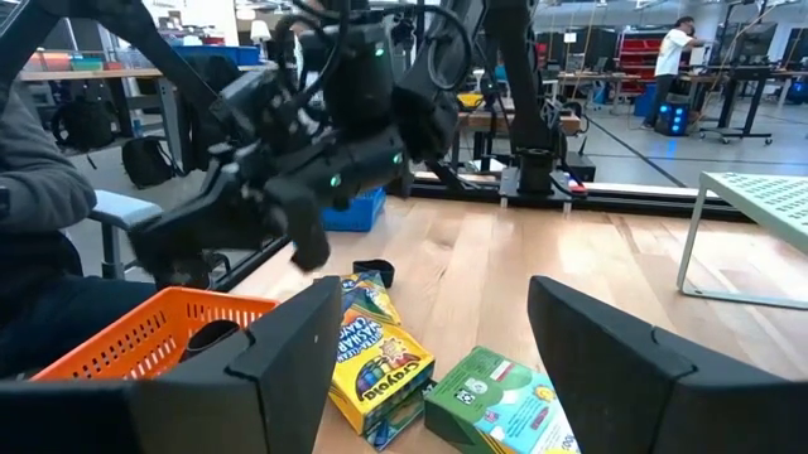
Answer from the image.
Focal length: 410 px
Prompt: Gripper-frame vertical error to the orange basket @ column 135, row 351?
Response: Down by 14.7 cm.

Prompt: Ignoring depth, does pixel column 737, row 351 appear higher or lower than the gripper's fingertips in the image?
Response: Lower.

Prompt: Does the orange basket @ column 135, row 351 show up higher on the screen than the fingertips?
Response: No.

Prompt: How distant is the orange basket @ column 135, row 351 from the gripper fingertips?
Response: ~30.9 cm.

